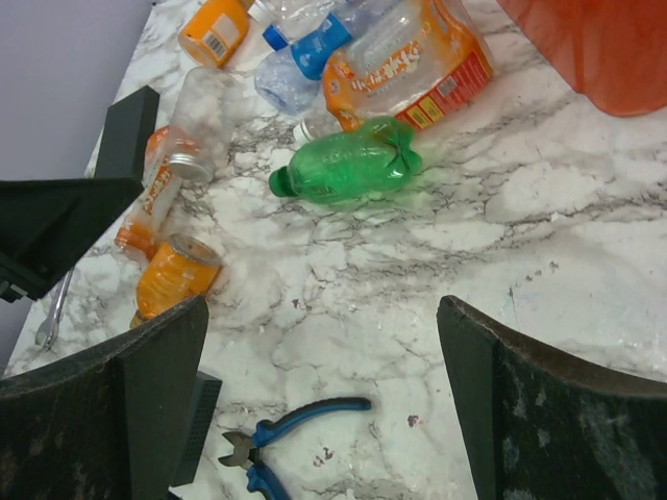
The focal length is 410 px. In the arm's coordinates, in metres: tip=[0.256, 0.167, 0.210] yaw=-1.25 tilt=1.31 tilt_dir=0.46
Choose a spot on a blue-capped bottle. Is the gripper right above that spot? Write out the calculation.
Blue-capped bottle: pixel (288, 77)
Spot straight below the gripper: (457, 367)
Offset right in the image ≈ -0.132 m
Offset up in the image ≈ 0.316 m
Image right, in the arm's axes = (cos(yaw), sin(yaw)) = (cos(-1.25), sin(-1.25)) = (0.315, -0.949)
Image up, in the arm's axes = (-sin(yaw), cos(yaw)) = (0.949, 0.315)
Move = offset right × image right + offset up × image up = -0.132 × (0.315, -0.949) + 0.316 × (0.949, 0.315) = (0.258, 0.225) m
New position = tip + move = (0.256, 0.167) + (0.258, 0.225) = (0.514, 0.392) m
Length of the move = √(0.258² + 0.225²) = 0.342 m
Lined up (within 0.02 m)? 0.342 ≥ 0.02, so no
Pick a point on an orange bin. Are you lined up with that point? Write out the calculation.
Orange bin: pixel (602, 44)
Spot straight below the gripper: (457, 367)
Offset right in the image ≈ 0.134 m
Offset up in the image ≈ 0.178 m
Image right, in the arm's axes = (cos(yaw), sin(yaw)) = (cos(-1.25), sin(-1.25)) = (0.315, -0.949)
Image up, in the arm's axes = (-sin(yaw), cos(yaw)) = (0.949, 0.315)
Move = offset right × image right + offset up × image up = 0.134 × (0.315, -0.949) + 0.178 × (0.949, 0.315) = (0.211, -0.071) m
New position = tip + move = (0.256, 0.167) + (0.211, -0.071) = (0.467, 0.096) m
Length of the move = √(0.211² + (-0.071)²) = 0.223 m
Lined up (within 0.02 m)? 0.223 ≥ 0.02, so no
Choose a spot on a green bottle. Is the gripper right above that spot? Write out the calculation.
Green bottle: pixel (346, 166)
Spot straight below the gripper: (457, 367)
Offset right in the image ≈ -0.058 m
Offset up in the image ≈ 0.165 m
Image right, in the arm's axes = (cos(yaw), sin(yaw)) = (cos(-1.25), sin(-1.25)) = (0.315, -0.949)
Image up, in the arm's axes = (-sin(yaw), cos(yaw)) = (0.949, 0.315)
Move = offset right × image right + offset up × image up = -0.058 × (0.315, -0.949) + 0.165 × (0.949, 0.315) = (0.138, 0.107) m
New position = tip + move = (0.256, 0.167) + (0.138, 0.107) = (0.394, 0.274) m
Length of the move = √(0.138² + 0.107²) = 0.175 m
Lined up (within 0.02 m)? 0.175 ≥ 0.02, so no
